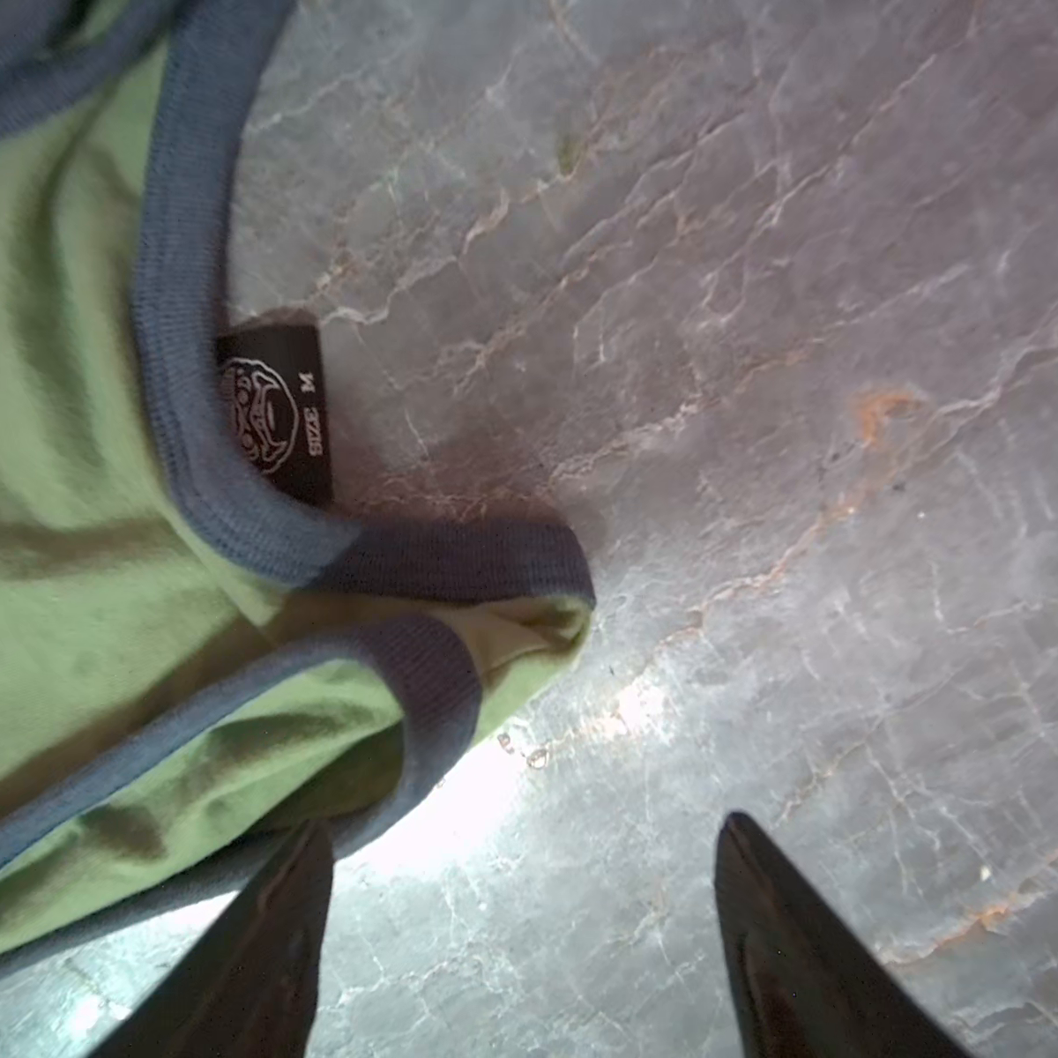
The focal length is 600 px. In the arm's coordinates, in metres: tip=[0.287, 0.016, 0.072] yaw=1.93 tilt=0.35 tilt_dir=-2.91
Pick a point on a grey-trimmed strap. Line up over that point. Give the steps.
Grey-trimmed strap: pixel (418, 655)
Where the gripper would land: (500, 714)
Error right in the image ≈ -0.018 m
Error up in the image ≈ 0.020 m
Image right, in the arm's axes = (cos(yaw), sin(yaw)) = (cos(1.93), sin(1.93)) = (-0.352, 0.936)
Image up, in the arm's axes = (-sin(yaw), cos(yaw)) = (-0.936, -0.352)
Move = error right × image right + error up × image up = -0.018 × (-0.352, 0.936) + 0.020 × (-0.936, -0.352) = (-0.012, -0.024) m
Target = tip + move = (0.287, 0.016) + (-0.012, -0.024) = (0.275, -0.008) m
Distance to move = √((-0.012)² + (-0.024)²) = 0.027 m
Lined up before the move (within 0.02 m)? 0.027 ≥ 0.02, so no
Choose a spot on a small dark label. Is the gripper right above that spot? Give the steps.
Small dark label: pixel (265, 358)
Where the gripper would land: (500, 714)
Error right in the image ≈ -0.054 m
Error up in the image ≈ 0.080 m
Image right, in the arm's axes = (cos(yaw), sin(yaw)) = (cos(1.93), sin(1.93)) = (-0.352, 0.936)
Image up, in the arm's axes = (-sin(yaw), cos(yaw)) = (-0.936, -0.352)
Move = error right × image right + error up × image up = -0.054 × (-0.352, 0.936) + 0.080 × (-0.936, -0.352) = (-0.056, -0.079) m
Target = tip + move = (0.287, 0.016) + (-0.056, -0.079) = (0.231, -0.063) m
Distance to move = √((-0.056)² + (-0.079)²) = 0.097 m
Lined up (within 0.02 m)? 0.097 ≥ 0.02, so no
